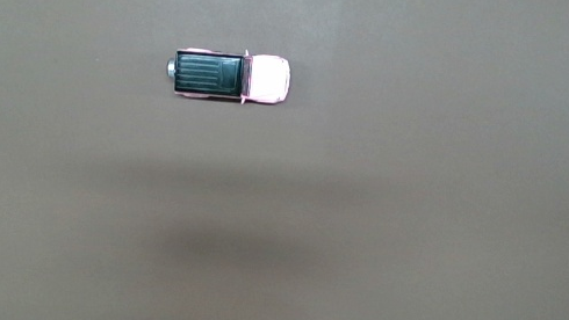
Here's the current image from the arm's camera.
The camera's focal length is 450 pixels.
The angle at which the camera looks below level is 80 degrees.
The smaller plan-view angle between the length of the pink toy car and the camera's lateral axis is 5 degrees.
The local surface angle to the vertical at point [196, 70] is 89 degrees.
